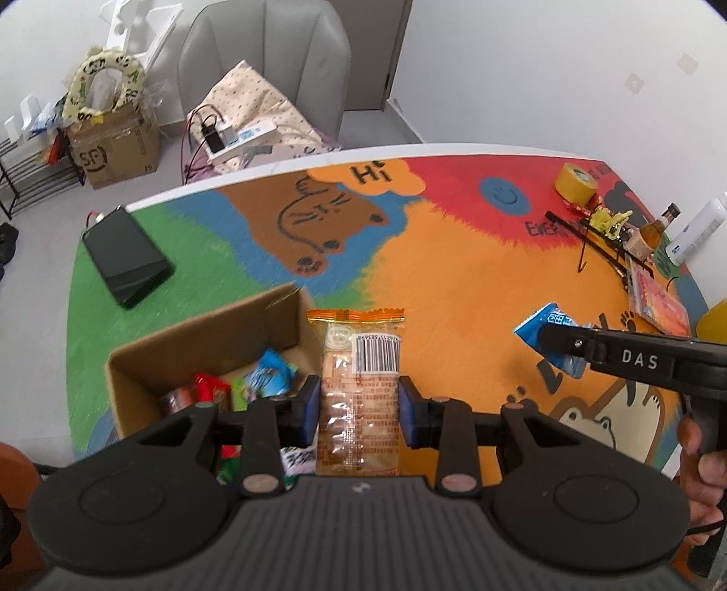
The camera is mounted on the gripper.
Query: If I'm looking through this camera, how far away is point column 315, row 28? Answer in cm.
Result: 68.3
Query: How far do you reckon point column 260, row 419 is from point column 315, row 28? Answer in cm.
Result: 98.4
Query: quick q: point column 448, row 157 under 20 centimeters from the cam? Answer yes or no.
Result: No
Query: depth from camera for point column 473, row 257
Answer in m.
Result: 0.413
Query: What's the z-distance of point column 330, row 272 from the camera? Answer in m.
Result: 0.369
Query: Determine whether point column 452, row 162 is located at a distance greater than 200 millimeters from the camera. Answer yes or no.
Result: Yes
